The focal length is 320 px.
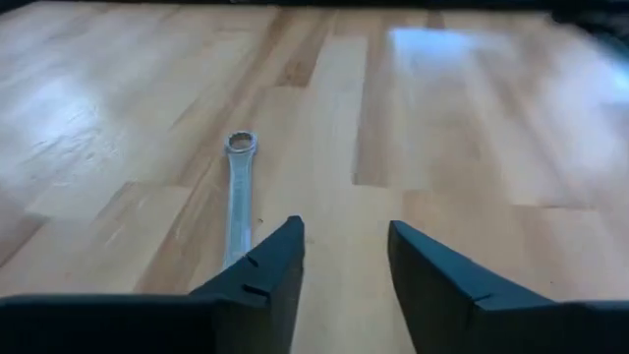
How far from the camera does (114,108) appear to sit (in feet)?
0.841

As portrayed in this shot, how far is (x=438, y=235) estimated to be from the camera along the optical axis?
0.545 feet

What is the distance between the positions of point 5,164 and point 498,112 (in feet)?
1.162

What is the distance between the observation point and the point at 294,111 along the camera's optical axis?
0.827ft

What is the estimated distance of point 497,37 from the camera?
363 millimetres

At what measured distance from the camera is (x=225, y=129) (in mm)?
235

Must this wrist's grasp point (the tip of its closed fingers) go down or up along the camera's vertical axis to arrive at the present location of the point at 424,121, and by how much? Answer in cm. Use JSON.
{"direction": "up", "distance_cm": 6.4}

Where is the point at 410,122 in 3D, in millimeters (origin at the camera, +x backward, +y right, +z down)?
(-241, 70, -44)

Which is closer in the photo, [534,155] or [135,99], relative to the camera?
[534,155]

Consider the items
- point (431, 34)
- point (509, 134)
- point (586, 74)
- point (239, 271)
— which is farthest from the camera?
point (431, 34)

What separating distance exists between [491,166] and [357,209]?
9.8 centimetres

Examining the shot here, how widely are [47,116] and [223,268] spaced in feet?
0.704

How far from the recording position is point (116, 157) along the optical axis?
0.693 feet

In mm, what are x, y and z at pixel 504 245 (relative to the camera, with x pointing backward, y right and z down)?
(-162, 96, 33)

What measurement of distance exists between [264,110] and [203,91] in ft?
0.211

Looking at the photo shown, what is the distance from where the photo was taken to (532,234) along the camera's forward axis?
167 millimetres

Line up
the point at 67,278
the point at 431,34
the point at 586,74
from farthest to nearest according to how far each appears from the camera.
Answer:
the point at 431,34 > the point at 586,74 > the point at 67,278

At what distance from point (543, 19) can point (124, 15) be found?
55.8 cm

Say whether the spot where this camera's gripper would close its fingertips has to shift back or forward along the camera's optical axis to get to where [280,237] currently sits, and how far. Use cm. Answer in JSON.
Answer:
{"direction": "back", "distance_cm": 2.1}

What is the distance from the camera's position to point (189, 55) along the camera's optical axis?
0.328 meters

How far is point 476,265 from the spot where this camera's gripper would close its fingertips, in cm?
4.5

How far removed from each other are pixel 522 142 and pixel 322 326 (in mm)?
191

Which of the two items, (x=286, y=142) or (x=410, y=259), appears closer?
(x=410, y=259)

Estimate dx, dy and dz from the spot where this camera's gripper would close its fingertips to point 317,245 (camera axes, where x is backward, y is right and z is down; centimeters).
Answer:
(-5.2, -1.0, 1.4)

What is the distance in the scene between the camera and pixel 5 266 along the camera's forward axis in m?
0.153

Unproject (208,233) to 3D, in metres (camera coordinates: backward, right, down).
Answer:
(-0.167, -0.057, 0.028)
